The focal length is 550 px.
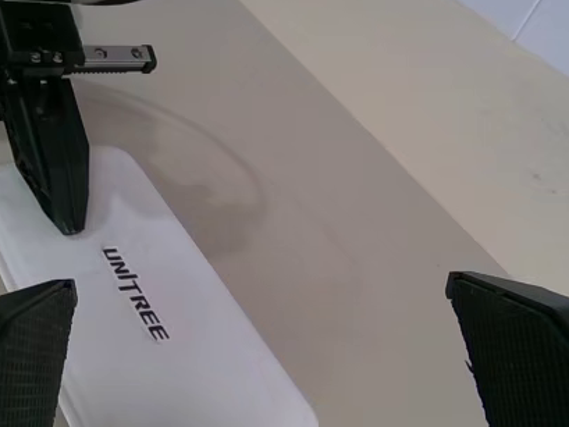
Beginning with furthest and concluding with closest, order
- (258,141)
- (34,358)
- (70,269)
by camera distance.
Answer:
(258,141) → (70,269) → (34,358)

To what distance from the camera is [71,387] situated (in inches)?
7.62

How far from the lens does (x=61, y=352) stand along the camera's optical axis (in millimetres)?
90

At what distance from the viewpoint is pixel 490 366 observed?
8.9 cm

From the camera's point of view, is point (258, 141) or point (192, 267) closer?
point (192, 267)

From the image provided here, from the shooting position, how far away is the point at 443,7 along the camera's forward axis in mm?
767

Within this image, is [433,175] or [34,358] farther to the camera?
[433,175]

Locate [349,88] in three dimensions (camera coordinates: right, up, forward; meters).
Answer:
(0.056, 0.109, 0.499)

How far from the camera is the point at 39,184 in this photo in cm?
23.3

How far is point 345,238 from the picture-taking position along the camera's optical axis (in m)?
0.344

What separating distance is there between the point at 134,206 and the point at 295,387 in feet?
0.389

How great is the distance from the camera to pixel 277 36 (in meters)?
0.519

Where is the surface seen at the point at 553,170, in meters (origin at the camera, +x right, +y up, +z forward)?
(0.242, 0.038, 0.530)

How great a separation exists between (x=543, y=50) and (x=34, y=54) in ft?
2.342

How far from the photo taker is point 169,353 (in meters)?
0.218

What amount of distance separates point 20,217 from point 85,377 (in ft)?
0.289

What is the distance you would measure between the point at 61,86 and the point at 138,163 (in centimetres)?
8.9

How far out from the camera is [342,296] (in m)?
0.305

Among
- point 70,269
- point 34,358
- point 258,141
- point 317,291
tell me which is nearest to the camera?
point 34,358

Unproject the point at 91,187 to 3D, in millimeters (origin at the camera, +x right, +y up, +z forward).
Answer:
(-97, 13, 269)

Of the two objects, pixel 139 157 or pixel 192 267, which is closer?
pixel 192 267

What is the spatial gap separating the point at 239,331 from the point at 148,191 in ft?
0.305

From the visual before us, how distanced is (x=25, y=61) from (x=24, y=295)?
0.522 ft
